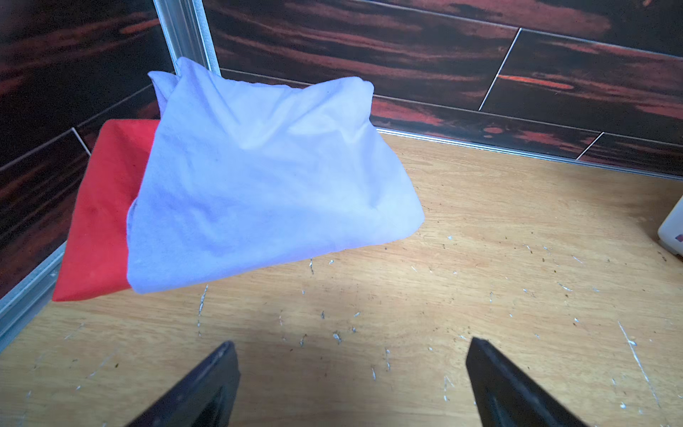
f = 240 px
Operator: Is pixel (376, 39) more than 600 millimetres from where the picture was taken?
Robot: No
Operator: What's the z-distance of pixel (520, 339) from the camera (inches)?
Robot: 7.5
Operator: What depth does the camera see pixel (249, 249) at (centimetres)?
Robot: 16.1
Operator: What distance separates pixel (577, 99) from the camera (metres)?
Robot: 0.374
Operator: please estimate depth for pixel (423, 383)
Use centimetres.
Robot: 16.1
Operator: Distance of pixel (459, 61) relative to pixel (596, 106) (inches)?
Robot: 9.3
